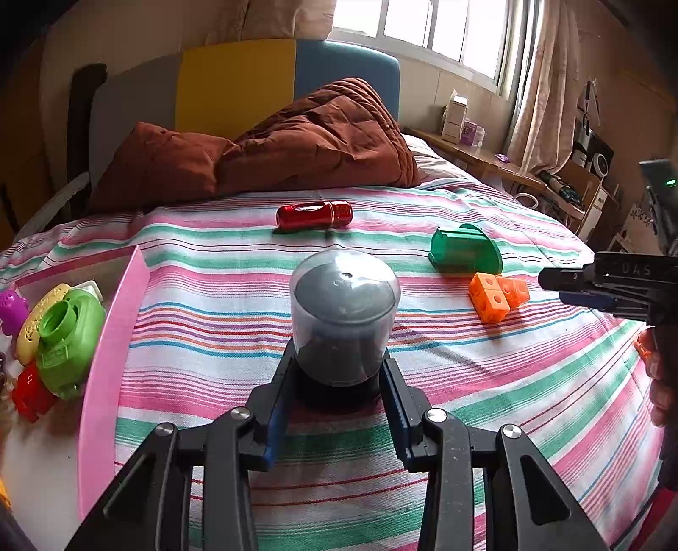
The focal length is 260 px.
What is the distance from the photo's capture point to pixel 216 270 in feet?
0.601

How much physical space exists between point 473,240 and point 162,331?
0.844 ft

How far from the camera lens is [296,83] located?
23.49 inches

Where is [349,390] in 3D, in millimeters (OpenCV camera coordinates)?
(5, 39, 102)

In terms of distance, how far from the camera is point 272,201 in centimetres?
27.3

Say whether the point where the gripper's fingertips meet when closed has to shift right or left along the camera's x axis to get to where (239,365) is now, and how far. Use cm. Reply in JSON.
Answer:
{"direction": "left", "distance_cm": 5.2}

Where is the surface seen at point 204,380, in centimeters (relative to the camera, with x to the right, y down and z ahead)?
(-6.8, 4.4, 11.8)

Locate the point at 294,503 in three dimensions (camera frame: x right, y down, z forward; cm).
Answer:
(-1.8, 8.7, 8.3)

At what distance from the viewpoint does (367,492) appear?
0.090 metres

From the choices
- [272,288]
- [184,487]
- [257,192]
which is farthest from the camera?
[257,192]

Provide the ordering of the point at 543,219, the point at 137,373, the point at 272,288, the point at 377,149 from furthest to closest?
1. the point at 543,219
2. the point at 377,149
3. the point at 272,288
4. the point at 137,373

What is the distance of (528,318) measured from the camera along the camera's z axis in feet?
0.638

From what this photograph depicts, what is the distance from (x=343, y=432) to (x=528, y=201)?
3.588ft

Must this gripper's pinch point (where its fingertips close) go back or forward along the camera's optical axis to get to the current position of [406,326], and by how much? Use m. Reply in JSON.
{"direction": "forward", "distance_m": 0.038}

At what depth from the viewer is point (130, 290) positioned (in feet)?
0.412

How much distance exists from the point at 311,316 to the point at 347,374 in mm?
30

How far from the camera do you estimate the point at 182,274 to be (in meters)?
0.167

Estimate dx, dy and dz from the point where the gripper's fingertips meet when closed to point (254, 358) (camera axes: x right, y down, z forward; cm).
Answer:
(-4.4, -0.1, 0.4)

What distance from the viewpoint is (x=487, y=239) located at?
215mm

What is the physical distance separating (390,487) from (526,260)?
31.6 centimetres

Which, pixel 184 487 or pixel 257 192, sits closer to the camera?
pixel 184 487

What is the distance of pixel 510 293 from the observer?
0.187 metres

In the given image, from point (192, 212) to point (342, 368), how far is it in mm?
247

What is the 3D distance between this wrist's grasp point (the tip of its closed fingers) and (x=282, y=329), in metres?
0.042

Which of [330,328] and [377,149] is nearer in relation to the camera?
[330,328]

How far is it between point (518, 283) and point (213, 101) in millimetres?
861

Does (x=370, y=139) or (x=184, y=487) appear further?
(x=370, y=139)
